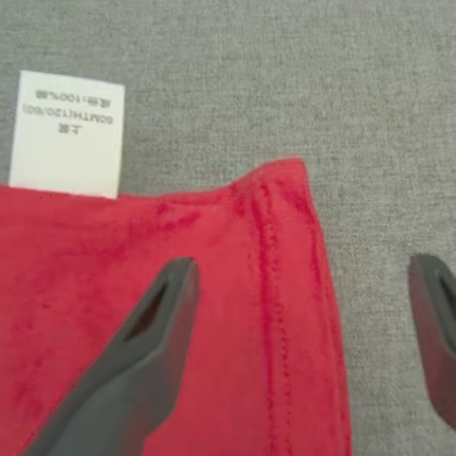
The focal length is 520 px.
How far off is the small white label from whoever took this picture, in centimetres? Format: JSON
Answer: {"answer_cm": 13}
